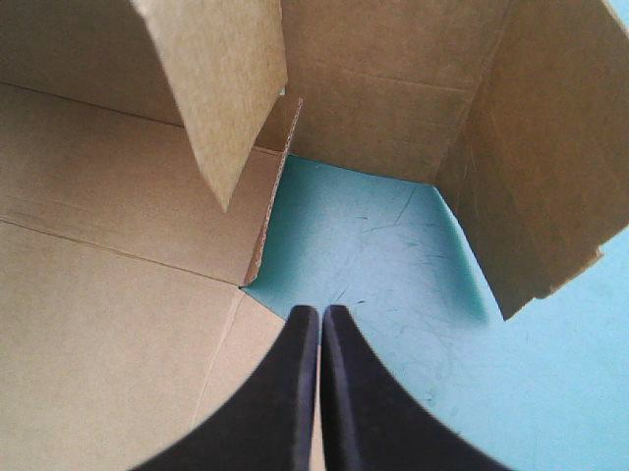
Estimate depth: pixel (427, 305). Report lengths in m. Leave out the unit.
0.307

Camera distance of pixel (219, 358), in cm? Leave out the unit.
30.1

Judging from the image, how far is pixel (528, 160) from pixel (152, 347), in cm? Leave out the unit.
24.0

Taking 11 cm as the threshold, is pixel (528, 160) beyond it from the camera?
yes

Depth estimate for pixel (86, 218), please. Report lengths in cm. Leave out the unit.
33.2

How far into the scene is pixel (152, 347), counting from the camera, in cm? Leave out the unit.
30.5

